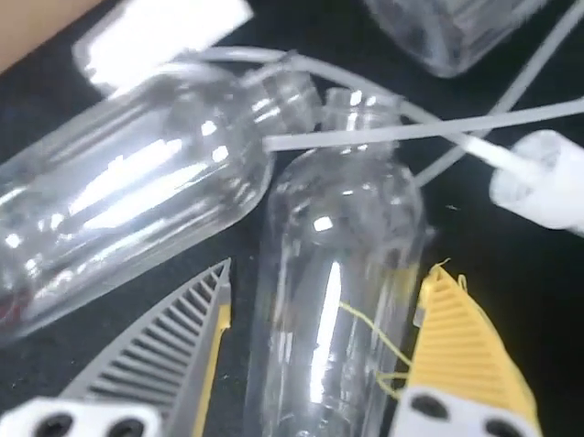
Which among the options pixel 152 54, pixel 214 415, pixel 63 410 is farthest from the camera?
pixel 214 415

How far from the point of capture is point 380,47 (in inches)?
4.82

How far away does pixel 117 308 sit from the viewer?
149 millimetres

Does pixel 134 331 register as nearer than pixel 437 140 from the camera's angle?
Yes

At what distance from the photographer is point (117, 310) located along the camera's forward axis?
0.149 m

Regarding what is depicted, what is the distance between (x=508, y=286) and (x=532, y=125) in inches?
2.06

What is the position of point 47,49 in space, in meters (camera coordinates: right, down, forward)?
(-0.075, -0.052, 0.125)

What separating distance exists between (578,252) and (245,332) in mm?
114

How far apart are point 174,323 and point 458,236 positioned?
0.093 meters

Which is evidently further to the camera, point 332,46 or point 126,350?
point 332,46

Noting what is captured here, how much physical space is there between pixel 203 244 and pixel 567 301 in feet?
0.404

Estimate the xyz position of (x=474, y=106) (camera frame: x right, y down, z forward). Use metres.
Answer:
(0.054, -0.033, 0.126)

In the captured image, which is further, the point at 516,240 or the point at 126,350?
the point at 516,240

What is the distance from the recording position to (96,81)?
0.364ft

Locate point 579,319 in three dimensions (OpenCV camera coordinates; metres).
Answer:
(0.097, 0.034, 0.144)

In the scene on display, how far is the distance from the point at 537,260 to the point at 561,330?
0.091ft

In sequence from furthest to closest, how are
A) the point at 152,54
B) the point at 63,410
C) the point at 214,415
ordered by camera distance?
the point at 214,415
the point at 152,54
the point at 63,410

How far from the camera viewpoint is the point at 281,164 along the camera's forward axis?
13.1 cm

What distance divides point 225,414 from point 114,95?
0.396ft

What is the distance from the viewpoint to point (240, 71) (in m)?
0.124

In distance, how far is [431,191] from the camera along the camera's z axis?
133 mm

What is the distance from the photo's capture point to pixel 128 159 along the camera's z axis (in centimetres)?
11.1

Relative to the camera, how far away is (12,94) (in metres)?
0.129
